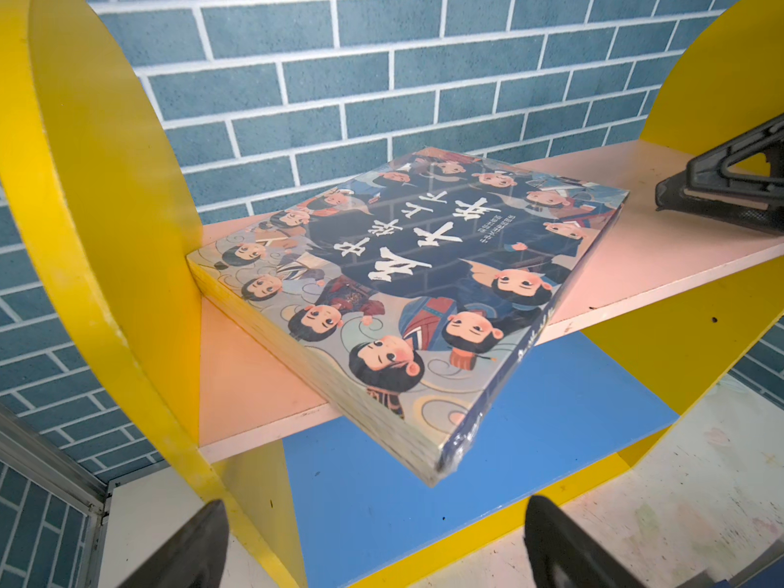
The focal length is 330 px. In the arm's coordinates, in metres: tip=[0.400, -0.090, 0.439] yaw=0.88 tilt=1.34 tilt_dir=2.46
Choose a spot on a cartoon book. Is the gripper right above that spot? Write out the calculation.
Cartoon book: pixel (395, 284)
Where the gripper would land: (371, 513)
Gap right in the picture ~ 0.012 m
Gap up in the picture ~ 0.090 m
Picture right, in the arm's axes = (cos(yaw), sin(yaw)) = (cos(0.88), sin(0.88)) = (0.637, 0.771)
Picture up, in the arm's axes = (-sin(yaw), cos(yaw)) = (-0.771, 0.637)
Move = gap right * picture right + gap up * picture up = 0.012 * (0.637, 0.771) + 0.090 * (-0.771, 0.637) = (-0.062, 0.067) m
New position = tip + move = (0.400, -0.090) + (-0.062, 0.067) = (0.338, -0.023) m
Distance to move = sqrt((-0.062)**2 + 0.067**2) = 0.091 m
Lined up (within 0.02 m)? 0.091 >= 0.02, so no
